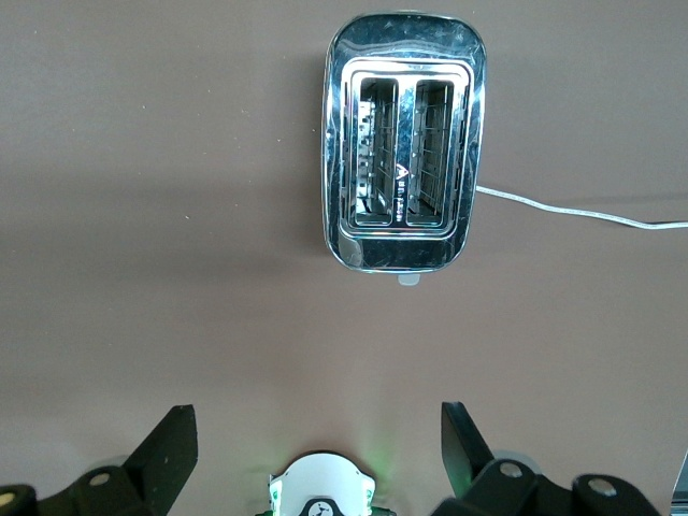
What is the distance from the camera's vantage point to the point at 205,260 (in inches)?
24.04

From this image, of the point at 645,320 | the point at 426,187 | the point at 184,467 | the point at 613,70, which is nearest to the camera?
the point at 184,467

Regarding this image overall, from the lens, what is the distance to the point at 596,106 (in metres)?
0.56

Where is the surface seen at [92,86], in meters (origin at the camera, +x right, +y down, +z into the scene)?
(-0.329, -0.225, 0.534)

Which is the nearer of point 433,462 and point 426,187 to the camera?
point 426,187

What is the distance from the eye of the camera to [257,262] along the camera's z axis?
2.015ft

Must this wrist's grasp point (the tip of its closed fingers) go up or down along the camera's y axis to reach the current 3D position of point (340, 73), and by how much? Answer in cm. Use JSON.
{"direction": "up", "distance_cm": 22.9}

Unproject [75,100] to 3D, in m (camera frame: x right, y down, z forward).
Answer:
(-0.354, -0.208, 0.539)

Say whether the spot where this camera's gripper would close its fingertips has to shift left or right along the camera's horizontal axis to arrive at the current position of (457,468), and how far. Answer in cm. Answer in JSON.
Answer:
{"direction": "right", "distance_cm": 4.5}

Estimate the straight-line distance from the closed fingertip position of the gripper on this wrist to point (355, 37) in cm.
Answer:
32.7

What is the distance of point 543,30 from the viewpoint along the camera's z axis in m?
0.53

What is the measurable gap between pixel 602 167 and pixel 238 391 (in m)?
0.65

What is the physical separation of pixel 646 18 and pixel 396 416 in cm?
67.4

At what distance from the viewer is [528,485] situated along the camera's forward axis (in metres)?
0.10

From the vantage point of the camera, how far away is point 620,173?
23.29 inches

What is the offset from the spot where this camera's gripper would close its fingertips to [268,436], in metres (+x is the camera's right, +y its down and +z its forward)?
(-0.123, 0.243, 0.544)

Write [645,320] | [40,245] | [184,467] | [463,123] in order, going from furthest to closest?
[645,320], [40,245], [463,123], [184,467]

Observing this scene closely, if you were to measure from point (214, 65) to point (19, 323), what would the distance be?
488 mm

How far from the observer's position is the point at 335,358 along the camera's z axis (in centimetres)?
66.7

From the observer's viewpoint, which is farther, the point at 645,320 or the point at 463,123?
the point at 645,320

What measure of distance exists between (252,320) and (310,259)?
0.442 feet

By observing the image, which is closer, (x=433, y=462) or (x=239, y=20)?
(x=239, y=20)

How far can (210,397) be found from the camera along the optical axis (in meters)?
0.68

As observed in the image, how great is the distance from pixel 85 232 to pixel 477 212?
0.56 m

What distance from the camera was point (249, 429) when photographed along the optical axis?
0.70 m

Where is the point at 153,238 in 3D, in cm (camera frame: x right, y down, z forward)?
(-27.9, -3.1, 59.8)

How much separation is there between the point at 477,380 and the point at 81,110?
2.321 ft
